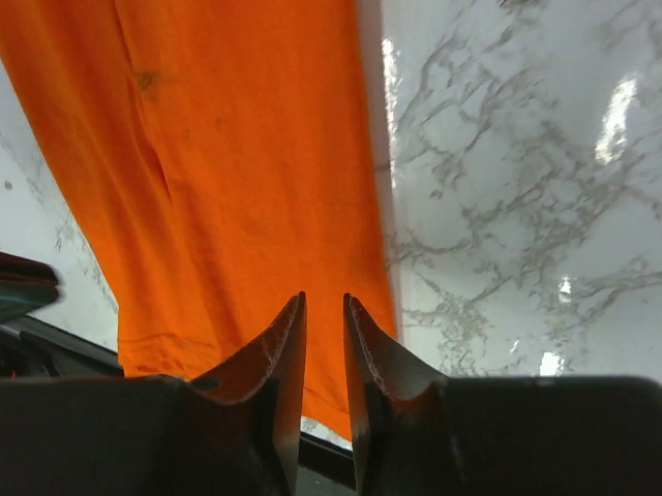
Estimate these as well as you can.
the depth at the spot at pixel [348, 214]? 16.2 cm
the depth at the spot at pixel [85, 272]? 29.5 cm
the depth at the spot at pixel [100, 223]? 24.5 cm
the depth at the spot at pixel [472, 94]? 12.5 cm
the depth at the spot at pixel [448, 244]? 15.2 cm
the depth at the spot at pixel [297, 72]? 14.1 cm
